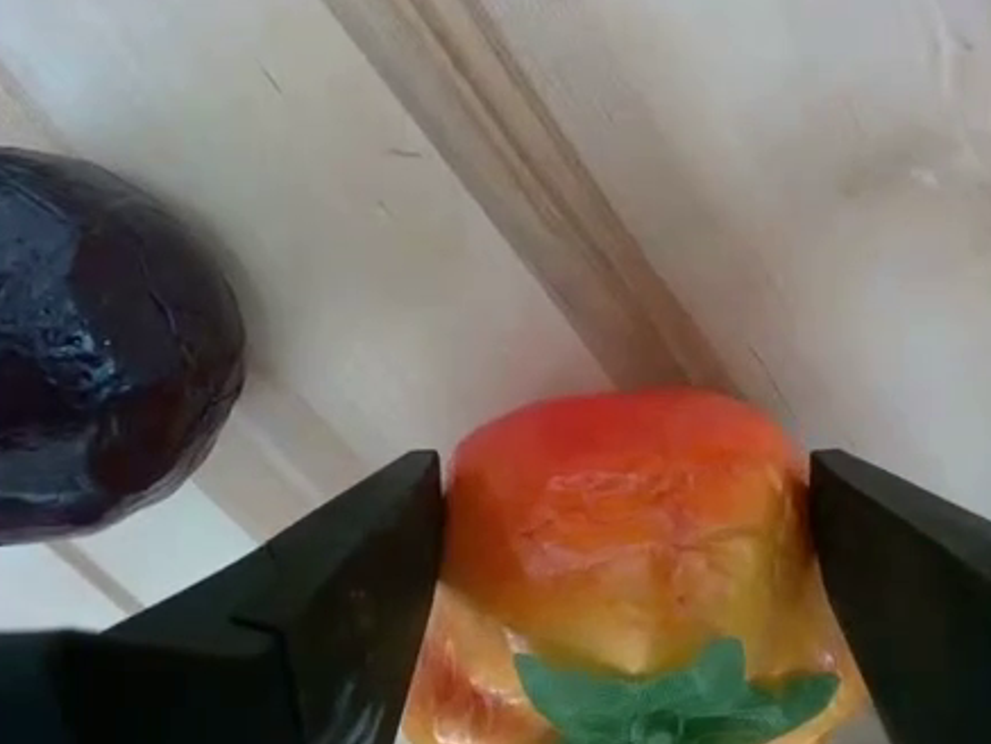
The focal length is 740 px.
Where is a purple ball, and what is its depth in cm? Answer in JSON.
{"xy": [26, 343], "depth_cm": 9.6}
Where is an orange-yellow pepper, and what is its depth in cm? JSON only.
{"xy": [629, 547], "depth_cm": 9.5}
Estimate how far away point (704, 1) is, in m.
0.114
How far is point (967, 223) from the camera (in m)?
0.126
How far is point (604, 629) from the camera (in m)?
0.093
